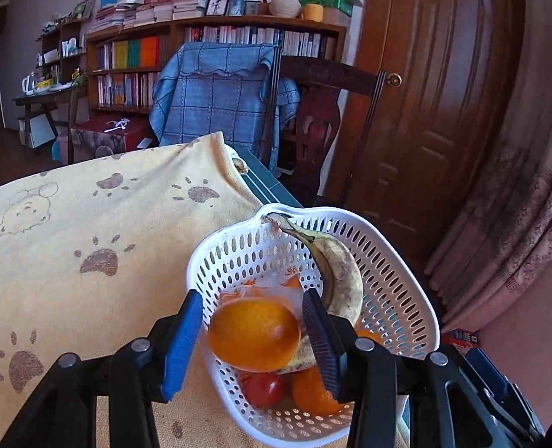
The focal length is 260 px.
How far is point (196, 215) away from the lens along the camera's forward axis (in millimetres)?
309

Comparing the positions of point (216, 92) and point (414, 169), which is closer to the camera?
point (216, 92)

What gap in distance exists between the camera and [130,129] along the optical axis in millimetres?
1072

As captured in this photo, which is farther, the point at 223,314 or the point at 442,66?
the point at 442,66

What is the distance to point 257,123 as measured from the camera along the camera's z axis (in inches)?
37.15

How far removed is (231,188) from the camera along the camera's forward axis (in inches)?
15.06

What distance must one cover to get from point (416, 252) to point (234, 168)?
4.626ft

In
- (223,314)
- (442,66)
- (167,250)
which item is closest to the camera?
(223,314)

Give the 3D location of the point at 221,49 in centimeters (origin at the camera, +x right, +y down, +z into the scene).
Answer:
(-19.7, -68.4, 83.1)

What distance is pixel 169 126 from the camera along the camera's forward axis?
1.035m

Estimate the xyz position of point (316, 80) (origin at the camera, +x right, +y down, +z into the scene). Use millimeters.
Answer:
(154, -506, 814)

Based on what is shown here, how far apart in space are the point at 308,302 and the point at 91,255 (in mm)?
240

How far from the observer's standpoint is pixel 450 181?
114.3 cm

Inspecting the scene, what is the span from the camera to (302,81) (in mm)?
836

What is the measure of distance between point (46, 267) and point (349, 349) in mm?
295

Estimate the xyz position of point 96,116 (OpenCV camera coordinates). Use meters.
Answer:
(-1.238, -0.774, 1.384)

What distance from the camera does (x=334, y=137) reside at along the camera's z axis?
90.4 cm

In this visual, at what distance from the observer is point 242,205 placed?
1.136 ft

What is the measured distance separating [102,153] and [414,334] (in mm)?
1444

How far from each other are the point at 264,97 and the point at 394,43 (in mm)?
708

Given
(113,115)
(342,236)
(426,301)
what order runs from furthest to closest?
(113,115)
(342,236)
(426,301)

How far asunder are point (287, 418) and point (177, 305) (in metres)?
0.139
